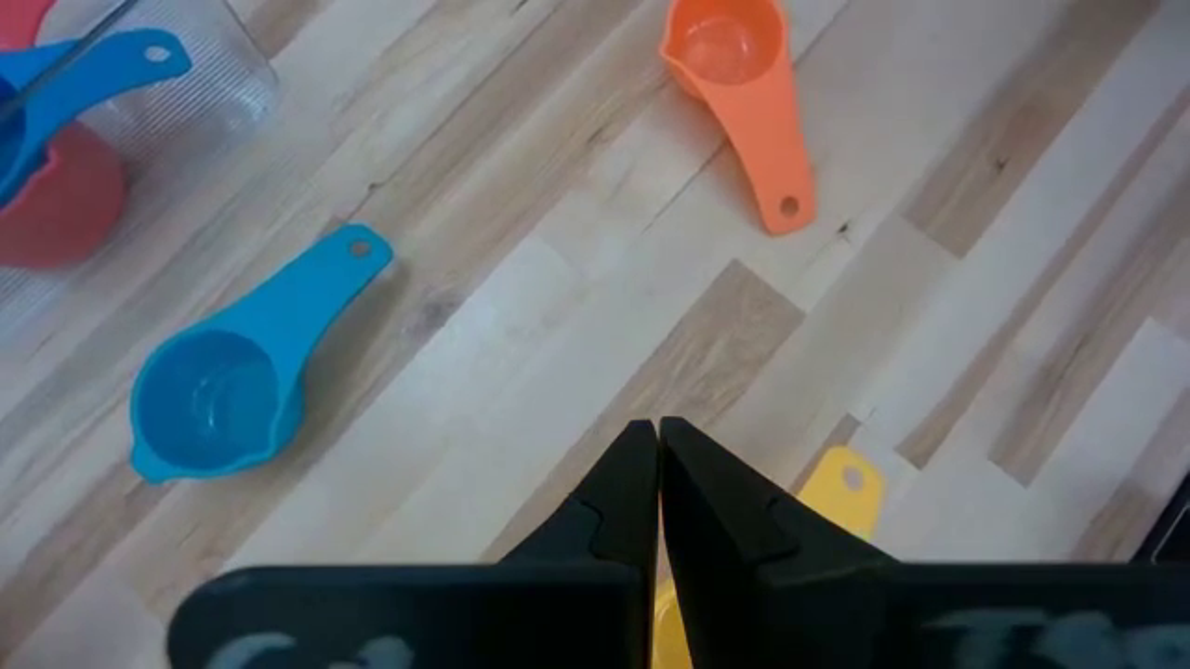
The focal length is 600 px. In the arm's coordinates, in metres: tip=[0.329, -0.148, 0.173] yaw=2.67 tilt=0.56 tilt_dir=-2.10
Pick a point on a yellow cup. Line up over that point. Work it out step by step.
Yellow cup: at (841, 487)
Spot straight below the gripper: (608, 462)
Gap right in the image ≈ 0.094 m
Gap up in the image ≈ -0.011 m
Image right, in the arm's axes = (cos(yaw), sin(yaw)) = (cos(2.67), sin(2.67)) = (-0.891, 0.454)
Image up, in the arm's axes = (-sin(yaw), cos(yaw)) = (-0.454, -0.891)
Move = gap right · image right + gap up · image up = 0.094 · (-0.891, 0.454) + (-0.011) · (-0.454, -0.891) = (-0.079, 0.052) m
Goal = tip + move = (0.329, -0.148) + (-0.079, 0.052) = (0.250, -0.096) m
Length of the move = √((-0.079)² + 0.052²) = 0.095 m
Lined up before moving (within 0.02 m)? 0.095 ≥ 0.02, so no
